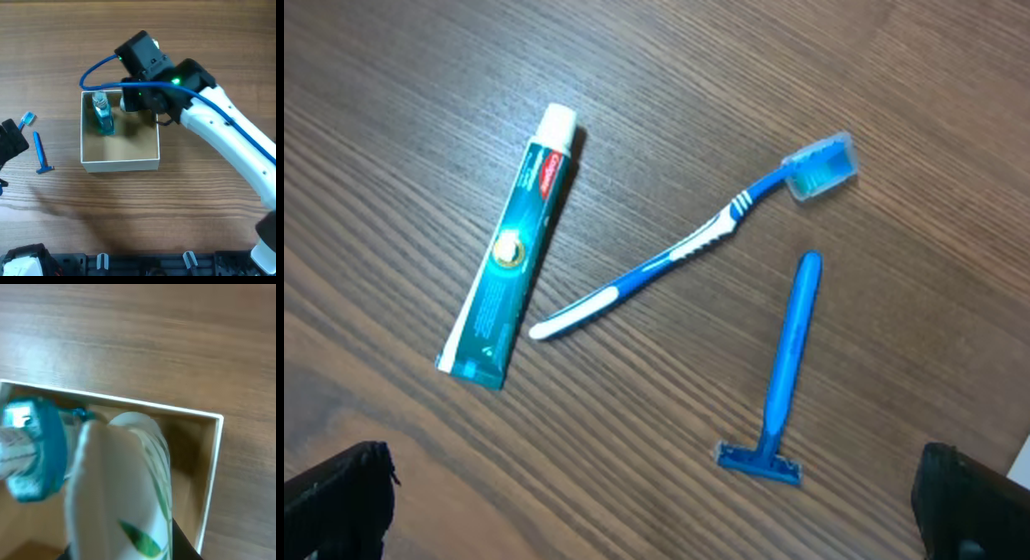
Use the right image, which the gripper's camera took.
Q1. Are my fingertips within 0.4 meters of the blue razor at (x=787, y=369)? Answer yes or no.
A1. Yes

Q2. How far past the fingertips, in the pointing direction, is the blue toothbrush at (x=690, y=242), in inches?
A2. 7.1 inches

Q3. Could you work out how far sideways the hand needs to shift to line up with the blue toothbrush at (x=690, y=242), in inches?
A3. 0.7 inches right

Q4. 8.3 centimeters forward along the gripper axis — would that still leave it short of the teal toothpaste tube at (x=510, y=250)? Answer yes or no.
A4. Yes

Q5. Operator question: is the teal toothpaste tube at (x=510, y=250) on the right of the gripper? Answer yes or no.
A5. No

